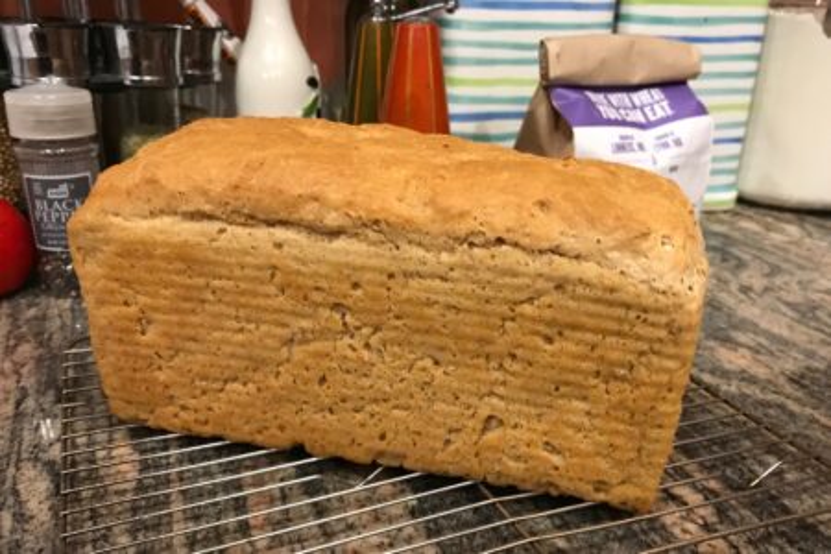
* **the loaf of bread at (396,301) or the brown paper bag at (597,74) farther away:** brown paper bag
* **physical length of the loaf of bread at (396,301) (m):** 0.222
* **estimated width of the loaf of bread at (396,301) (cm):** 11.5
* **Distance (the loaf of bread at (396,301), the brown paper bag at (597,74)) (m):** 0.220
